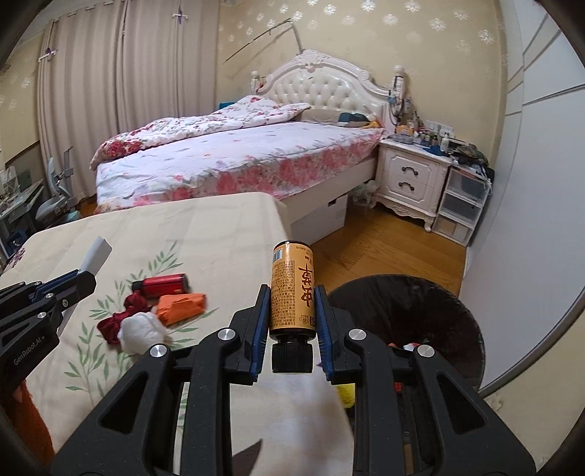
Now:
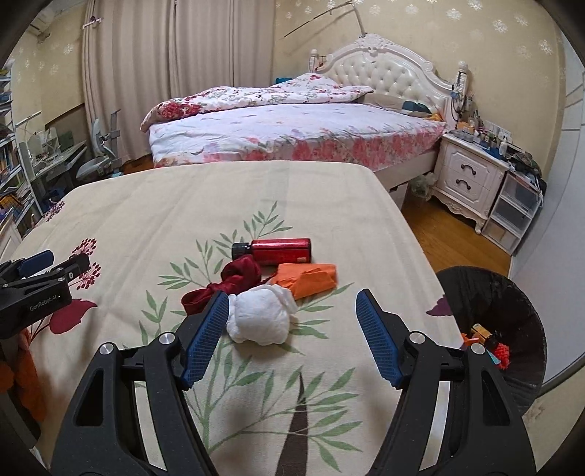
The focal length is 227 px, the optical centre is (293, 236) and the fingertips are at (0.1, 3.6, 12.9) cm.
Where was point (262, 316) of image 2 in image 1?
[136, 334]
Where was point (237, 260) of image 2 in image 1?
[131, 295]
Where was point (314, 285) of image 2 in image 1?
[183, 311]
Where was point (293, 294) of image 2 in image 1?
[164, 319]
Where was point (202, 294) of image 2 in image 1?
[109, 321]
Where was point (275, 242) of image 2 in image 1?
[159, 279]
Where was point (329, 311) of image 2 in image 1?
[195, 331]
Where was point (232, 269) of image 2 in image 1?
[128, 302]
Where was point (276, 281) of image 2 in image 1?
[157, 309]
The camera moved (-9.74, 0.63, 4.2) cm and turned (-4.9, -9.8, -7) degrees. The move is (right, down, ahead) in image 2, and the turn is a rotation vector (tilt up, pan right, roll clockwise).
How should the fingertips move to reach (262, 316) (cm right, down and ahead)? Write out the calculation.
In image 1: (136, 334)
Lens distortion: too large to triangulate
Depth ≈ 13.2 cm
Right of the camera ≈ -1.9 cm
Down from the camera ≈ 4.9 cm
Offset = (right, down, depth) - fingertips = (-1.9, 4.9, 13.2) - (0.1, 3.6, 12.9) = (-2.0, 1.3, 0.3) cm
If I closed now, would that point be between the fingertips? maybe
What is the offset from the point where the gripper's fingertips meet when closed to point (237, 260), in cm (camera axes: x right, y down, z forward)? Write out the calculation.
In image 1: (131, 295)
Lens distortion: too large to triangulate
Depth ≈ 17.7 cm
Right of the camera = (x - centre x) * depth / focal length = (237 - 293) * 17.7 / 227 = -4.4 cm
Down from the camera = (y - centre y) * depth / focal length = (260 - 236) * 17.7 / 227 = 1.9 cm
Offset = (right, down, depth) - fingertips = (-4.4, 1.9, 17.7) - (0.1, 3.6, 12.9) = (-4.5, -1.7, 4.8) cm
If I closed now, would that point be between the fingertips? no
